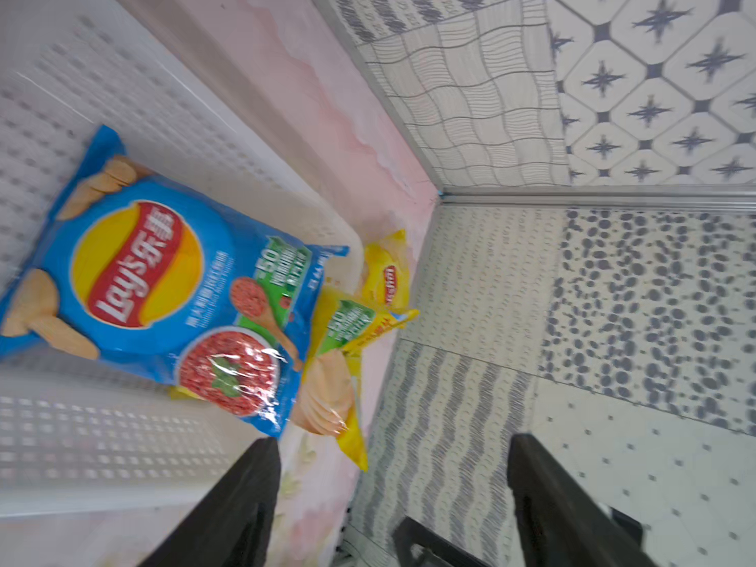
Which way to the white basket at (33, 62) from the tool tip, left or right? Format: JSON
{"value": "left"}
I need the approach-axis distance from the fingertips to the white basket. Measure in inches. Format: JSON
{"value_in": 7.8}
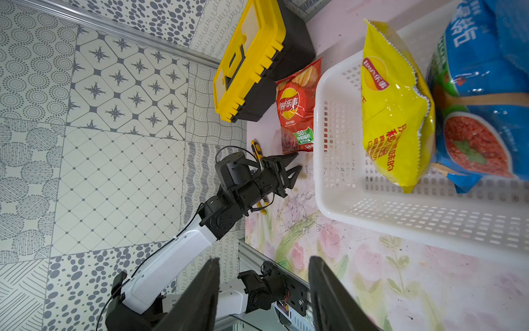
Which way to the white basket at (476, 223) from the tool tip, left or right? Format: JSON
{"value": "right"}
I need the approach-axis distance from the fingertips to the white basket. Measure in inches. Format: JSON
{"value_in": 4.4}
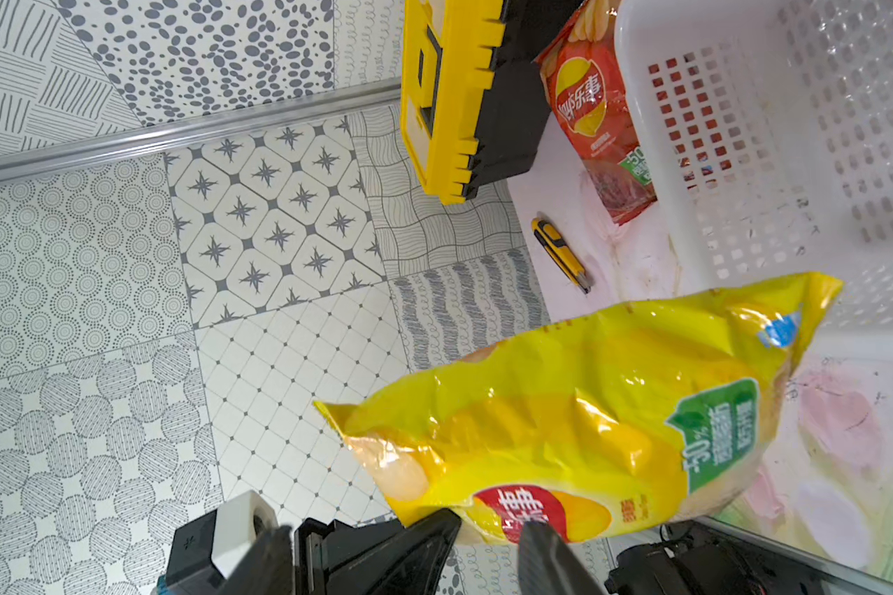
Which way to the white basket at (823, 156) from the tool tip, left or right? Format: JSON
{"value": "right"}
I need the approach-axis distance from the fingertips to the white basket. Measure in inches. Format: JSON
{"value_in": 11.2}
